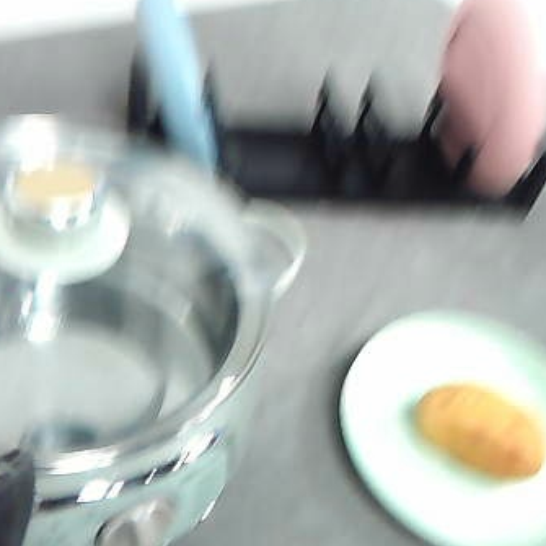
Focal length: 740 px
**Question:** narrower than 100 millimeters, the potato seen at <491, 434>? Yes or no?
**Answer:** Yes.

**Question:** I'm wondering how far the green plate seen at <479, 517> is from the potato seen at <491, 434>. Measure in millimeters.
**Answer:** 61 millimeters.

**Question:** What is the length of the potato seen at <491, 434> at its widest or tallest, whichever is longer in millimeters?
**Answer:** 92 millimeters.

